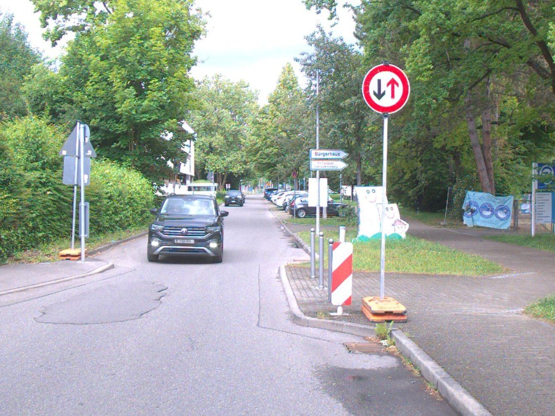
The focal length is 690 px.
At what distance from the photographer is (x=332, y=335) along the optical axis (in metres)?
7.96

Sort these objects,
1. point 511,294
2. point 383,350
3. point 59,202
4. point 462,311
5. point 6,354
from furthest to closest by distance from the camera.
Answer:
point 59,202 → point 511,294 → point 462,311 → point 383,350 → point 6,354

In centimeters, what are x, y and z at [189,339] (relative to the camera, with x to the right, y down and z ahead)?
(-97, 137, 753)

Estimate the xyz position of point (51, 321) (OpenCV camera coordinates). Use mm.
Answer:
(-2776, 1330, 8442)

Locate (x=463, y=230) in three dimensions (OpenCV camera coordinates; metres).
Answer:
(9.07, 1.02, 33.57)

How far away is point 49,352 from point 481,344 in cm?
424

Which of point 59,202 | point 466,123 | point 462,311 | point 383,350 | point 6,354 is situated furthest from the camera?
point 466,123

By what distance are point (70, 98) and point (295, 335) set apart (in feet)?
84.7

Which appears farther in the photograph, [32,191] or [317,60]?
[317,60]

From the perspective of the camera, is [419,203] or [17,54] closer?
[17,54]

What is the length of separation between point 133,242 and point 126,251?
3.17 metres

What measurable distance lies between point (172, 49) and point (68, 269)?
20.8 m

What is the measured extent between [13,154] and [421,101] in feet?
46.5

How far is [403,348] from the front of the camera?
23.8ft

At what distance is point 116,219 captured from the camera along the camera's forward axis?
22.4 meters

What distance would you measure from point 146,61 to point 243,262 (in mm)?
16378

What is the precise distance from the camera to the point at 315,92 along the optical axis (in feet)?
85.9

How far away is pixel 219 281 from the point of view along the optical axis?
12.7m

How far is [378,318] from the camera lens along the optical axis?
26.4ft

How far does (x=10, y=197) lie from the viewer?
14.3 m

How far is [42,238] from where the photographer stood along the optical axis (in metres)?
16.3

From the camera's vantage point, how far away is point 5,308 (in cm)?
930

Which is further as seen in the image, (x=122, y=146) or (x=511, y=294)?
(x=122, y=146)
